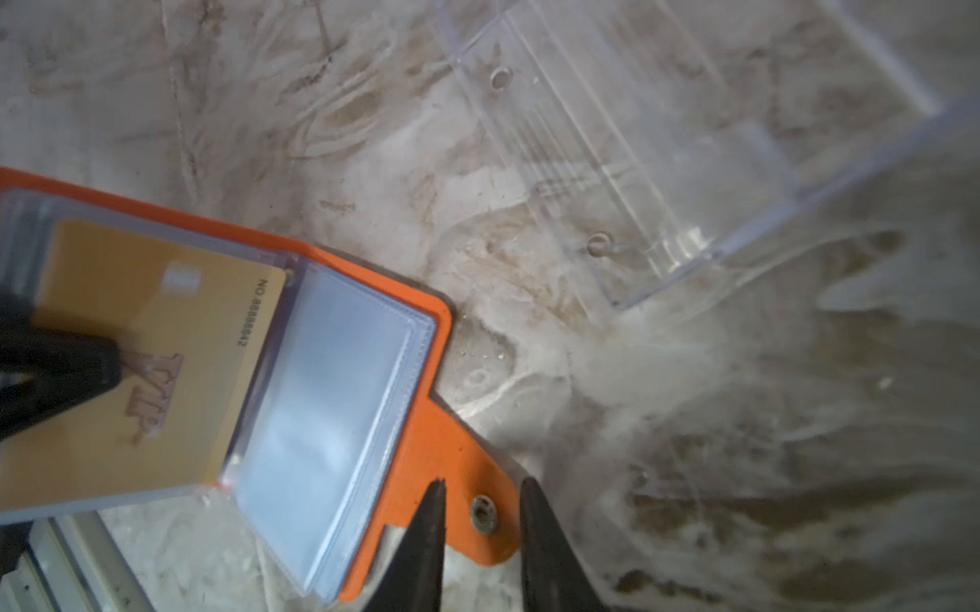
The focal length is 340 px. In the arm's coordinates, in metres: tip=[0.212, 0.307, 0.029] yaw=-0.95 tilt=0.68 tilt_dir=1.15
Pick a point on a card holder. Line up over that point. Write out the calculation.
Card holder: at (424, 440)
Where the gripper would land: (495, 482)
Offset right in the image ≈ -0.023 m
Offset up in the image ≈ 0.010 m
Image right, in the arm's axes = (cos(yaw), sin(yaw)) = (cos(-0.95), sin(-0.95)) = (0.582, -0.813)
Image up, in the arm's axes = (-sin(yaw), cos(yaw)) = (0.813, 0.582)
Move = offset right × image right + offset up × image up = -0.023 × (0.582, -0.813) + 0.010 × (0.813, 0.582) = (-0.005, 0.025) m
New position = tip + move = (0.212, 0.307) + (-0.005, 0.025) = (0.207, 0.332) m
Distance to move = √((-0.005)² + 0.025²) = 0.025 m
Already lined up (within 0.02 m)? 0.025 ≥ 0.02, so no
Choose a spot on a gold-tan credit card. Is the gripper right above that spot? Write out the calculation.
Gold-tan credit card: at (158, 345)
Where the gripper would land: (495, 482)
Offset right in the image ≈ -0.099 m
Offset up in the image ≈ 0.040 m
Image right, in the arm's axes = (cos(yaw), sin(yaw)) = (cos(-0.95), sin(-0.95)) = (0.582, -0.813)
Image up, in the arm's axes = (-sin(yaw), cos(yaw)) = (0.813, 0.582)
Move = offset right × image right + offset up × image up = -0.099 × (0.582, -0.813) + 0.040 × (0.813, 0.582) = (-0.025, 0.104) m
New position = tip + move = (0.212, 0.307) + (-0.025, 0.104) = (0.187, 0.411) m
Distance to move = √((-0.025)² + 0.104²) = 0.107 m
Lined up (within 0.02 m)? 0.107 ≥ 0.02, so no
